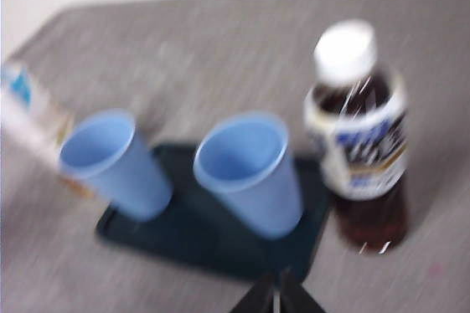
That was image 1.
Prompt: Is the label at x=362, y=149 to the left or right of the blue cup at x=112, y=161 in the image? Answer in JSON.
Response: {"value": "right"}

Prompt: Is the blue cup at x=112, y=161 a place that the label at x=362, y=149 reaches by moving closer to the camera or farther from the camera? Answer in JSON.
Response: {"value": "farther"}

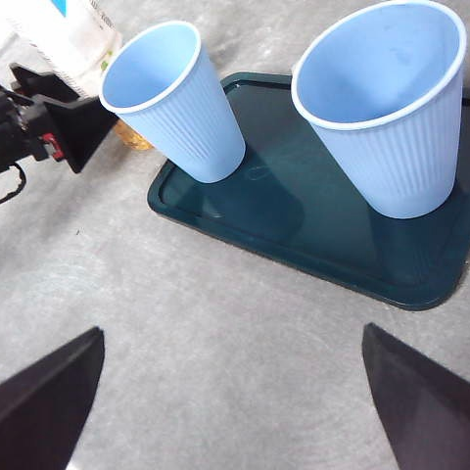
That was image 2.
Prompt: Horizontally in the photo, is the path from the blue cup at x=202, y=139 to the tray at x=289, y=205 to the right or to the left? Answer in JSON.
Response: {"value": "right"}

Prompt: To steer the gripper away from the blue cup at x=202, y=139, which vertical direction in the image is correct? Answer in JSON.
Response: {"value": "down"}

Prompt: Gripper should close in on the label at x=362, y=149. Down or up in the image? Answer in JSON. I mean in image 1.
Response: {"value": "up"}

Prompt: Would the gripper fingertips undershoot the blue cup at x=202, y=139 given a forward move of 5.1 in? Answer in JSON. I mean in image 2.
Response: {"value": true}

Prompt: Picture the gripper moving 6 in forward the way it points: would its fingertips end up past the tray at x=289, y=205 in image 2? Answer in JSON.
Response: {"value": false}

